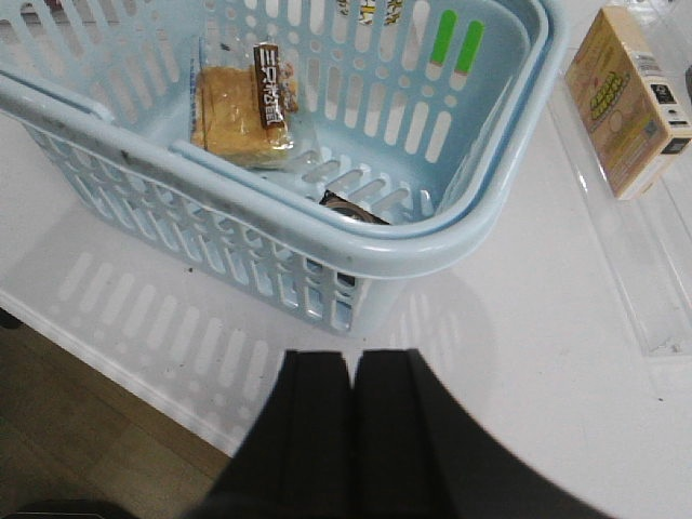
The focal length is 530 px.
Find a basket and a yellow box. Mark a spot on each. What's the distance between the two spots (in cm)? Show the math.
Basket: pixel (358, 242), depth ~ 21.3 cm
Yellow box: pixel (626, 103), depth ~ 44.8 cm
Difference across the image ~ 25.9 cm
Depth difference = 44.8 - 21.3 = 23.5 cm
Distance = sqrt(difference across the image**2 + depth difference**2) = sqrt(25.9**2 + 23.5**2) = 35.0 cm
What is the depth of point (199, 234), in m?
0.336
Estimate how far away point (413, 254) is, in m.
0.215
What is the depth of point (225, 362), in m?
0.376
